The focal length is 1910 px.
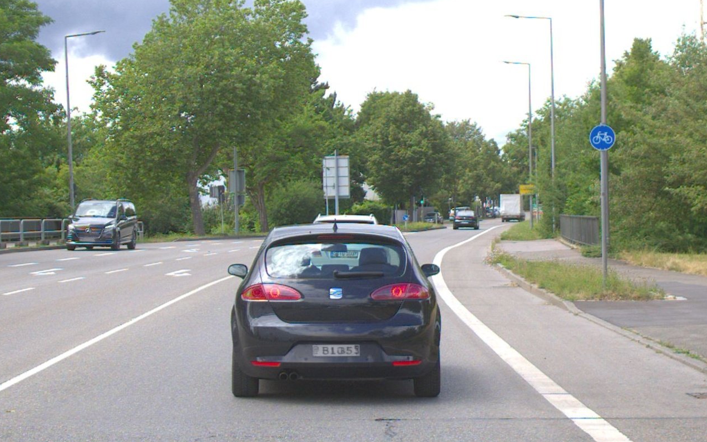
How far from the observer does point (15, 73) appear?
79.0 metres

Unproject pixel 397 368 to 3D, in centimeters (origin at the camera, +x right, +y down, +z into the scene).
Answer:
(34, 113, 1466)

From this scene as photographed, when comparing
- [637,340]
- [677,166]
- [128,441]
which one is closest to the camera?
[128,441]

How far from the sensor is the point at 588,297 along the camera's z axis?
30499 mm

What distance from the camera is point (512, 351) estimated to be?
21.4 m

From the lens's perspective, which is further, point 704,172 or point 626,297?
point 704,172

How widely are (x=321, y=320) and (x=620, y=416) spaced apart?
95.0 inches

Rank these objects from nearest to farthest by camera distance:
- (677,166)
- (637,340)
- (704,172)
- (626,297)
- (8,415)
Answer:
(8,415) → (637,340) → (626,297) → (704,172) → (677,166)

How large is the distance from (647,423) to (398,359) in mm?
1949

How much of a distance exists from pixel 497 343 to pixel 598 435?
903cm

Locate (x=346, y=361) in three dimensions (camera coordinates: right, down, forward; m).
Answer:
(-0.05, 1.07, 14.62)

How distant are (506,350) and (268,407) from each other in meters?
6.68

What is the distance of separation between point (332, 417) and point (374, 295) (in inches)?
39.2

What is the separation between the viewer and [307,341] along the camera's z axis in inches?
574

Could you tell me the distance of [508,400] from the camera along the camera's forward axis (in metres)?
15.9

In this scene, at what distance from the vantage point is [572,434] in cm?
1344

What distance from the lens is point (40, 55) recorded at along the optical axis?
259 feet

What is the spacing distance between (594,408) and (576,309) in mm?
14871

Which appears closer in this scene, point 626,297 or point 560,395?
point 560,395

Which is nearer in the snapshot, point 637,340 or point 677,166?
point 637,340

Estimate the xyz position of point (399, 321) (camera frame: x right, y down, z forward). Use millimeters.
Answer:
(354, 770, 14676)

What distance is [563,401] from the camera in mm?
15798

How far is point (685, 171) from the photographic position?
46.4 metres
